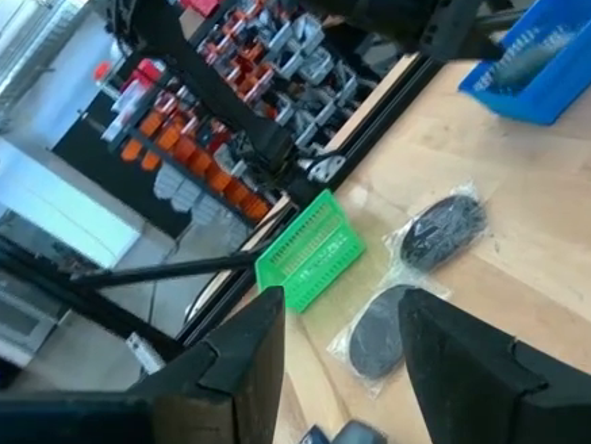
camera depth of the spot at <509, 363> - 6.6 cm.
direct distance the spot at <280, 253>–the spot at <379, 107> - 31.4 cm.
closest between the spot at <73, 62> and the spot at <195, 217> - The spot at <195, 217>.
